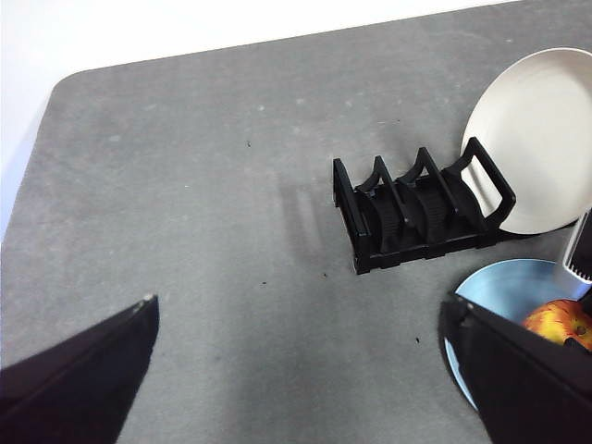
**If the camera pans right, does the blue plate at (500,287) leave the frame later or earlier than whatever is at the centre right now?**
Later.

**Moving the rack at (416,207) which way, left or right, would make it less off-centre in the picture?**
Left.

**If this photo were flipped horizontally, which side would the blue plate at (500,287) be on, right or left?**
Left.

